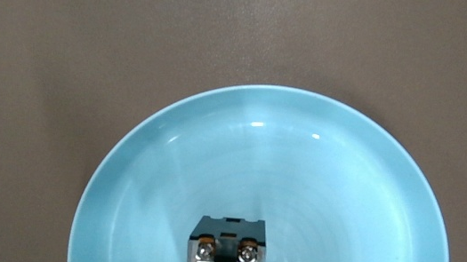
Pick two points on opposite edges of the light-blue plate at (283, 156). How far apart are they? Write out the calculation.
Real size ~ 17.4 cm
Opposite edges: (82, 195), (445, 234)
Size in the image = sqrt((445 - 82)**2 + (234 - 195)**2) = 365 px
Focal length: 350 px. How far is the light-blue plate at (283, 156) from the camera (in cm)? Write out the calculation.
Depth = focal length * real size / size in the image = 350 * 17.4 / 365 = 16.7 cm
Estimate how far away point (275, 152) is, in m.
0.18
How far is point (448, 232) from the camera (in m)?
0.19
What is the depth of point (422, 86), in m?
0.18
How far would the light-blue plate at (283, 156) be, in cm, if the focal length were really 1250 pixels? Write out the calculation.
Depth = focal length * real size / size in the image = 1250 * 17.4 / 365 = 59.6 cm
